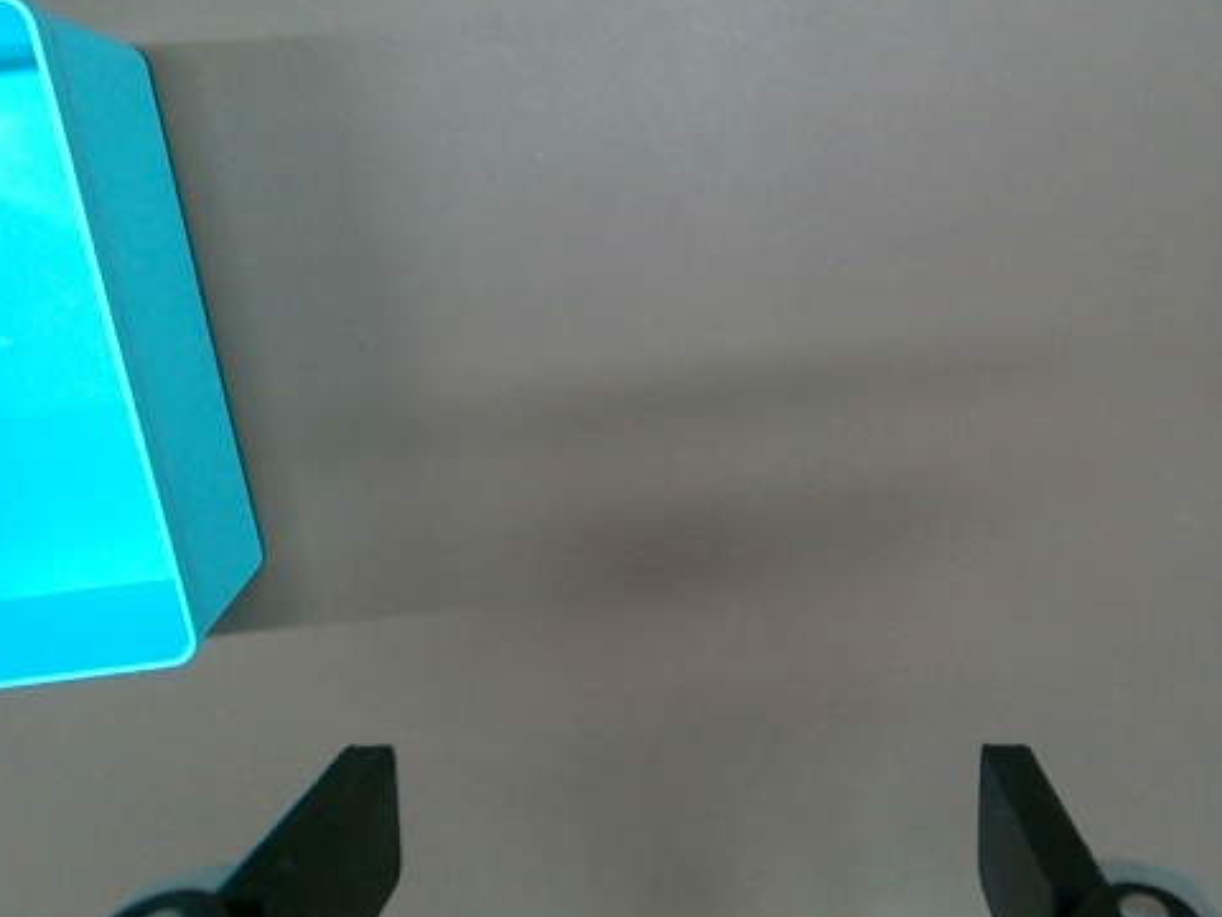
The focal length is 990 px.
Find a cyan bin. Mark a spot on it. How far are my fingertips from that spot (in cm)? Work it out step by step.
Where the fingertips would meet: at (691, 761), depth ≈ 16.4 cm
Cyan bin: at (92, 515), depth ≈ 57.9 cm
Ahead = object depth − fingertip depth = 57.9 − 16.4 = 41.5 cm
Right of the fingertips ≈ -38.1 cm
Down from the fingertips ≈ 1.3 cm
Straight-line distance = √(ahead² + right² + down²) = √(41.5² + (-38.1)² + 1.3²) = 56.4 cm
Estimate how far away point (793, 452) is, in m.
0.586
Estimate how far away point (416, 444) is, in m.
0.576
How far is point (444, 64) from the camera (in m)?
0.527
